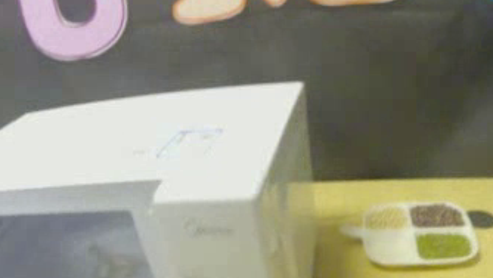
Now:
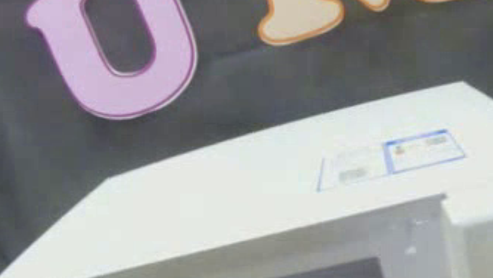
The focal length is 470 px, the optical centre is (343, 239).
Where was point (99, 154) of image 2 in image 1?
[40, 84]
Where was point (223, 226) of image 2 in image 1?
[53, 177]
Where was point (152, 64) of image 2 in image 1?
[92, 20]
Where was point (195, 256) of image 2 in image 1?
[30, 193]
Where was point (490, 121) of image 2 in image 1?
[263, 128]
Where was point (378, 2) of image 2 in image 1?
out of view
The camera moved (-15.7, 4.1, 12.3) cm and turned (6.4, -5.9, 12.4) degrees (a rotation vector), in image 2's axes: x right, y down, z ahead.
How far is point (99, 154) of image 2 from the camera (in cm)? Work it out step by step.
In image 1: (40, 84)
Lens distortion: too large to triangulate
Depth ≈ 67.6 cm
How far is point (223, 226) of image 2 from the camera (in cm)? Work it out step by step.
In image 1: (53, 177)
Lens distortion: too large to triangulate
Depth ≈ 27.2 cm
